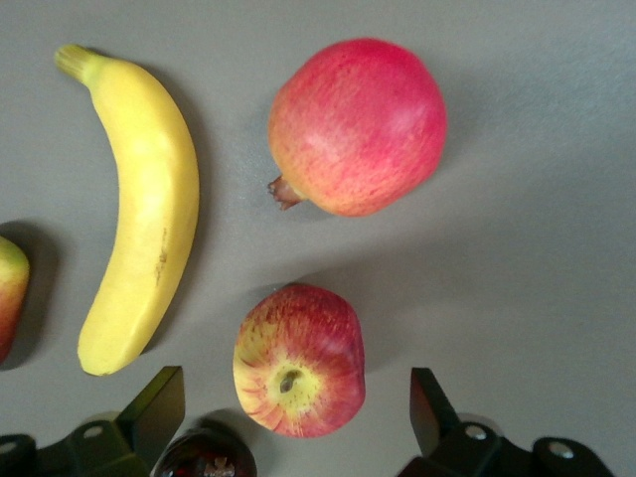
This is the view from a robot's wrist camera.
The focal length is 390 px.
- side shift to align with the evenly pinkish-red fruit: Right by 24 mm
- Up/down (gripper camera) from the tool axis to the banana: Up
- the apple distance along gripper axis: 12 mm
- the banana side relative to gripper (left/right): Left
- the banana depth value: 195 mm
